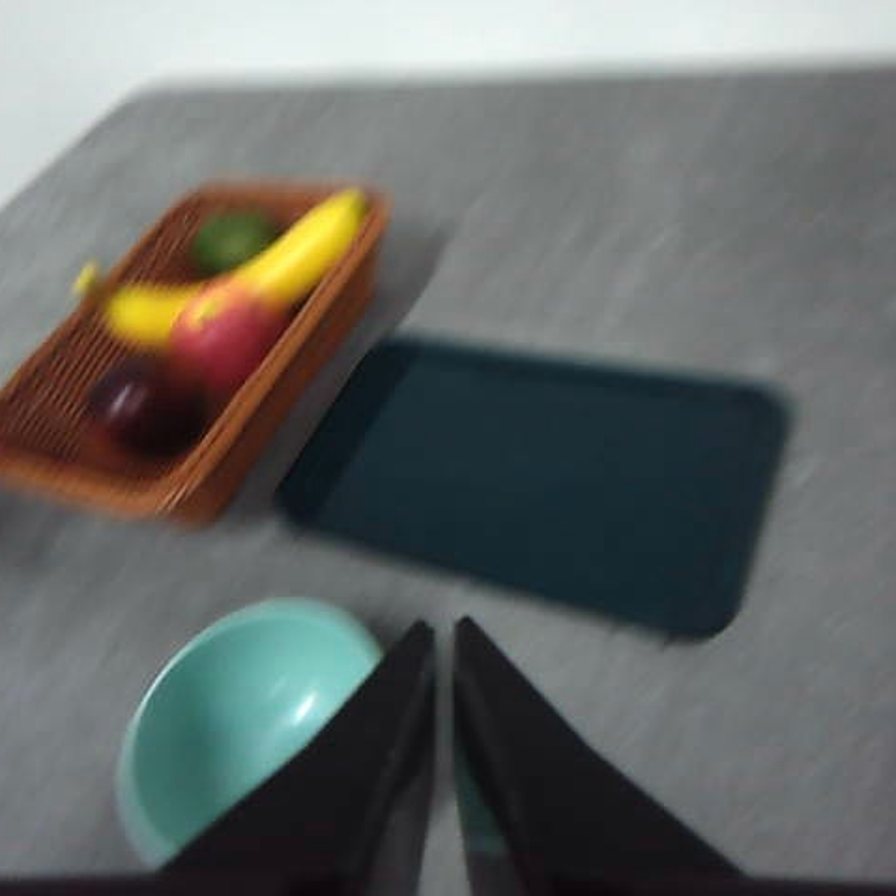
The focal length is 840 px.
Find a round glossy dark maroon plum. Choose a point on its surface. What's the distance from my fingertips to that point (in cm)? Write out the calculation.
Where the fingertips would meet: pixel (446, 647), depth ≈ 12.3 cm
Round glossy dark maroon plum: pixel (152, 410), depth ≈ 52.9 cm
Ahead = object depth - fingertip depth = 52.9 - 12.3 = 40.6 cm
Right of the fingertips ≈ -18.1 cm
Down from the fingertips ≈ -5.1 cm
Distance = √(ahead² + right² + down²) = √(40.6² + (-18.1)² + (-5.1)²) = 44.7 cm
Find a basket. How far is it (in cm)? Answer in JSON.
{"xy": [27, 438], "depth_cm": 56.3}
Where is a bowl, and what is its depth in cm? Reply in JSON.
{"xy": [251, 689], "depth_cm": 41.3}
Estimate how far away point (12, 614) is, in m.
0.515
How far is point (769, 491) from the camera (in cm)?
42.4
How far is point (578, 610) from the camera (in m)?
0.413
